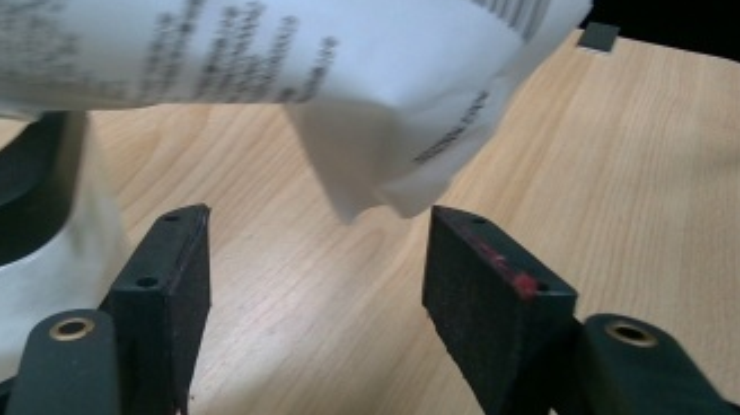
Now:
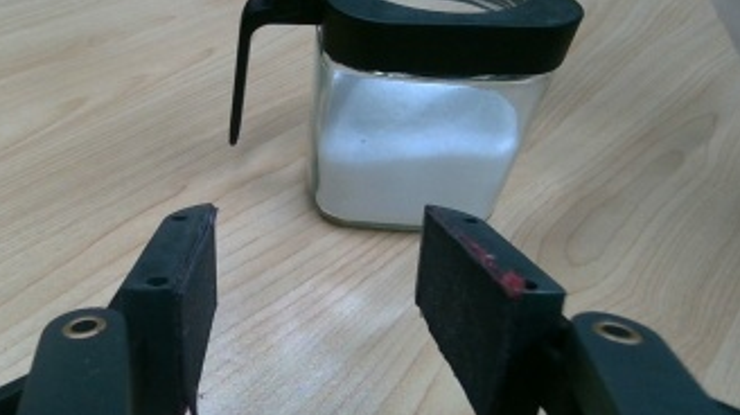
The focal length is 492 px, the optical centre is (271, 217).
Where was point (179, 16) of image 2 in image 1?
out of view
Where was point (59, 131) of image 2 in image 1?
out of view
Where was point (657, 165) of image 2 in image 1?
[354, 254]
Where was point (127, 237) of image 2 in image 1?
out of view
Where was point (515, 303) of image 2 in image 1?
on the gripper
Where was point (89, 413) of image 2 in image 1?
on the gripper
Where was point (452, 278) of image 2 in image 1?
on the gripper
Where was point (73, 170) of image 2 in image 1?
out of view
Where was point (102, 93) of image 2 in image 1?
out of view
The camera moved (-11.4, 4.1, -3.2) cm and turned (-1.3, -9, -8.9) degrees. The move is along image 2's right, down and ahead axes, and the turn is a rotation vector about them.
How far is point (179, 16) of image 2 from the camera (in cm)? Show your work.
In image 1: out of view, so can't triangulate
Depth ≈ 33.2 cm
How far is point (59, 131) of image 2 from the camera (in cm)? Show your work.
In image 1: out of view, so can't triangulate
Depth ≈ 23.4 cm
